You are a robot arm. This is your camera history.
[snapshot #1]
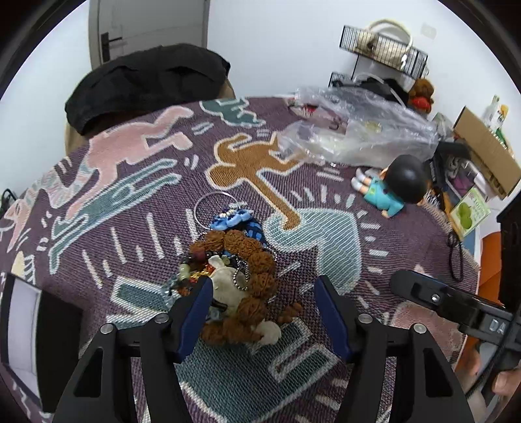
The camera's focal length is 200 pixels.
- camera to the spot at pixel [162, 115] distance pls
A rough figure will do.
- Depth: 0.29 meters.
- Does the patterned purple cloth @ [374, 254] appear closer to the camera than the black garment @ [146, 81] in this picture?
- Yes.
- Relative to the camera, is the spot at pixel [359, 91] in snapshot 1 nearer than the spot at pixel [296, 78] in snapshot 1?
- Yes.
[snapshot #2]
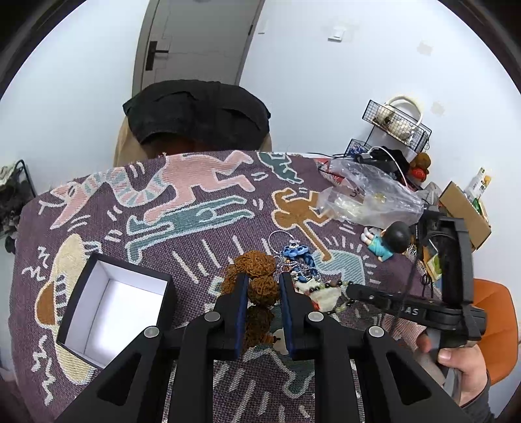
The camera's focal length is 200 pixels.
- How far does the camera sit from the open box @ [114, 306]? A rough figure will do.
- Around 0.18 meters.
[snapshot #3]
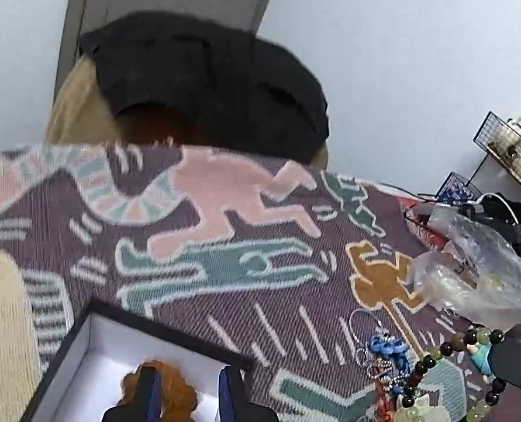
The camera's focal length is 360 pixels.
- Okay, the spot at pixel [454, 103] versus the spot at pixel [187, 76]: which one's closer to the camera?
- It's the spot at pixel [187, 76].
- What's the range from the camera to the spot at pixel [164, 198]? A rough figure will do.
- About 0.38 meters from the camera.
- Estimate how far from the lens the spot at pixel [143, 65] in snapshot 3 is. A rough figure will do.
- Around 0.50 meters.
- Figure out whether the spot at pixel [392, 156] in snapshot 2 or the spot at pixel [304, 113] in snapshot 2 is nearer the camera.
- Should be the spot at pixel [392, 156] in snapshot 2.
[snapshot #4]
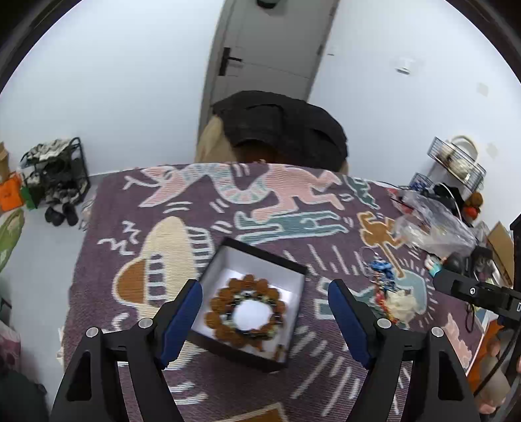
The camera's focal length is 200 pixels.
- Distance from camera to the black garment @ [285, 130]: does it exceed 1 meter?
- No.
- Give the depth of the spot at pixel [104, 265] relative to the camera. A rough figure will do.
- 0.21 meters, roughly.
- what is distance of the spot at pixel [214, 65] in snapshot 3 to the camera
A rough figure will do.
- About 0.59 meters.
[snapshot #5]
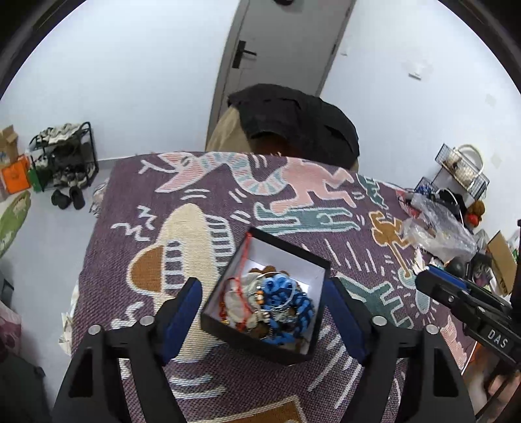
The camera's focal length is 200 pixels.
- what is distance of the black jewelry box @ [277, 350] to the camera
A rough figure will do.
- 0.15 meters.
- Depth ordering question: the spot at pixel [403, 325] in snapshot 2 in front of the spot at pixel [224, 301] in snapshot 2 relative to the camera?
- No.
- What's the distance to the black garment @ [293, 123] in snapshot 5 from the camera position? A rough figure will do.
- 0.55 meters or so.
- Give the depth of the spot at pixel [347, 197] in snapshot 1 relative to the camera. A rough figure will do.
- 0.25 meters or so.
